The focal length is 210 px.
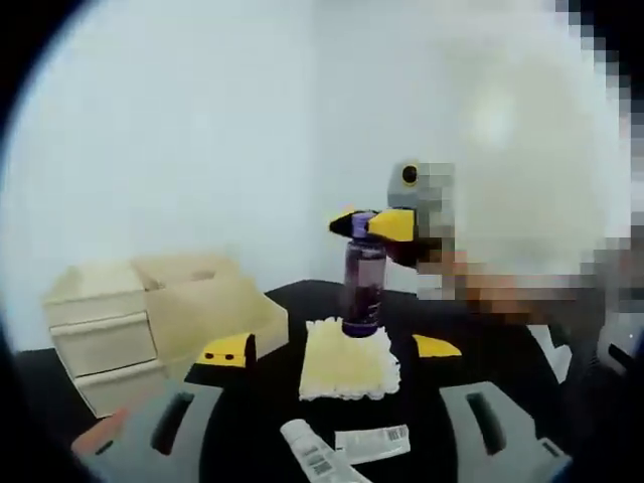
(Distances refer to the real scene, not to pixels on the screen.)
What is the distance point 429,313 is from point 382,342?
20.9cm

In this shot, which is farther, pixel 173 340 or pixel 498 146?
pixel 498 146

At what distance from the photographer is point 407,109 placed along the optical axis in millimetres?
539

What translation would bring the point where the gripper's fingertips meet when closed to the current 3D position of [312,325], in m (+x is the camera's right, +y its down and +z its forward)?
(-0.023, 0.102, 0.245)

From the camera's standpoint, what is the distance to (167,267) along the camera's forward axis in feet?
1.05

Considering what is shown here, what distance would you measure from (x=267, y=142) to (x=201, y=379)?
0.62m

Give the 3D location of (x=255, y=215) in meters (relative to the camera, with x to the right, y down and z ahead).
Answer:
(-0.192, -0.071, 0.552)

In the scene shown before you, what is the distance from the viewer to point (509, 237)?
0.43 meters

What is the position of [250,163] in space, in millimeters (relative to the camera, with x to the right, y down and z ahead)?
(-204, -210, 520)

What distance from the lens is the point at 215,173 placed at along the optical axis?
434mm

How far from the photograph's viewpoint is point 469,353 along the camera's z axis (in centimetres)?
25.8

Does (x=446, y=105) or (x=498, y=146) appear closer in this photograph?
(x=498, y=146)

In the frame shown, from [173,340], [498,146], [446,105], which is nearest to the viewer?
[173,340]

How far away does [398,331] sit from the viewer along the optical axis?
1.215 ft

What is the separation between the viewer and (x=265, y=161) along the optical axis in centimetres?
56.6

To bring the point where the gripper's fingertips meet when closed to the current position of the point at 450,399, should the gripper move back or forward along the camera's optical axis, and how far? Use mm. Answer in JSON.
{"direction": "back", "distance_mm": 76}

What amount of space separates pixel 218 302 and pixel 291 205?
0.41 metres

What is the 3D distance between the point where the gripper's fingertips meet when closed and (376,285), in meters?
0.07

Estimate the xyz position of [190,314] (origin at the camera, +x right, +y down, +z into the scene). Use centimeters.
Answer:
(-22.3, 11.9, 28.5)

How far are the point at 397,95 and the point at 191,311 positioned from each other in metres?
0.79

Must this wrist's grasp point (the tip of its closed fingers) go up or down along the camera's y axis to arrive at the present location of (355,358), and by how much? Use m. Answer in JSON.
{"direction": "down", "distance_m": 0.113}

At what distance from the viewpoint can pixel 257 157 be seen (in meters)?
0.54

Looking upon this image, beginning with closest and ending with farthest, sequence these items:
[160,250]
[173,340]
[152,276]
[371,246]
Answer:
[371,246] → [173,340] → [152,276] → [160,250]

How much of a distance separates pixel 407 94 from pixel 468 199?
38.3cm

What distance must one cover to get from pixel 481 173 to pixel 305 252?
2.034 feet

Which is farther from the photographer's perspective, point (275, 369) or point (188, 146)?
point (188, 146)

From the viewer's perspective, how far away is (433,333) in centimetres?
34.4
